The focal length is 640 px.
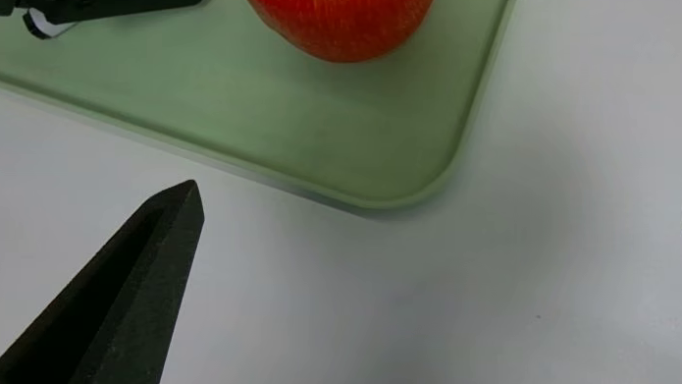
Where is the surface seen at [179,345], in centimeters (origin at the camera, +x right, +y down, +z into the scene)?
(-7.0, 6.7, 27.7)

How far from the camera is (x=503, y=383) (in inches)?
9.44

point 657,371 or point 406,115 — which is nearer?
point 657,371

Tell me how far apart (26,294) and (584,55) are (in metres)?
0.27

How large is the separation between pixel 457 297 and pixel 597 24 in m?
0.12

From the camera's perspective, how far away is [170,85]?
0.30 metres

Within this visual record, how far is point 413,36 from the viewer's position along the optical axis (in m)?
0.27

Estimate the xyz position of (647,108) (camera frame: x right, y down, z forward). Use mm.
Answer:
(121, -33, 246)

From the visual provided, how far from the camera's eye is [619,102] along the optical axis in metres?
0.25

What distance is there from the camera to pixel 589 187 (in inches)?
9.68

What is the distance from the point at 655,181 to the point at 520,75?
0.224 feet

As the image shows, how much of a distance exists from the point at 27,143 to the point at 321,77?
0.15m

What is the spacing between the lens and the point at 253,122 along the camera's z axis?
0.29 m

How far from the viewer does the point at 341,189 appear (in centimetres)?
27.0

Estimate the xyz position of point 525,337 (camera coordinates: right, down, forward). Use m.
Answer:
(0.072, 0.057, 0.241)

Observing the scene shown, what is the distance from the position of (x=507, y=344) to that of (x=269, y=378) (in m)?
0.10

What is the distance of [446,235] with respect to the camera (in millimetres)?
256

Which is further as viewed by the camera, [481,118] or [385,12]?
[481,118]

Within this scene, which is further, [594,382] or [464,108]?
[464,108]

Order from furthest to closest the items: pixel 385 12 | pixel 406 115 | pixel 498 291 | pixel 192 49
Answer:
pixel 192 49 → pixel 406 115 → pixel 498 291 → pixel 385 12

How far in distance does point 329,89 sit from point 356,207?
5.3 cm

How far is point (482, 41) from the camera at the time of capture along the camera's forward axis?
266 millimetres

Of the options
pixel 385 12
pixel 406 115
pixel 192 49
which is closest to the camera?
pixel 385 12
